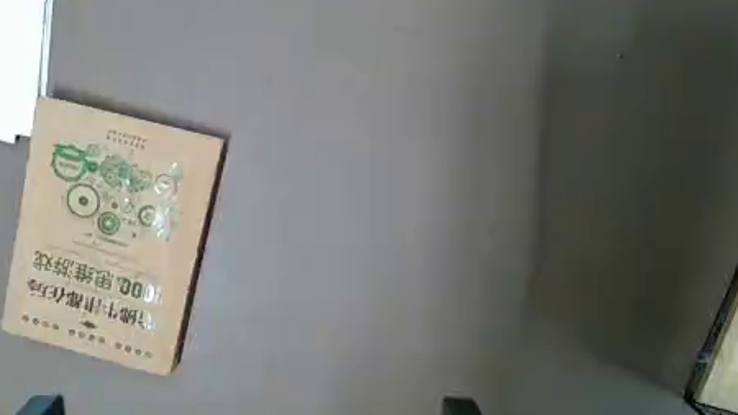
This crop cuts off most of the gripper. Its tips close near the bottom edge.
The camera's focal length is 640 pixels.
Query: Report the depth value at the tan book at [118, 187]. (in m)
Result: 0.574 metres
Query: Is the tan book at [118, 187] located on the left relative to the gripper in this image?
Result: Yes
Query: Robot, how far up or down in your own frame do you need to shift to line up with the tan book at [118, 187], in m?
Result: 0.009 metres up
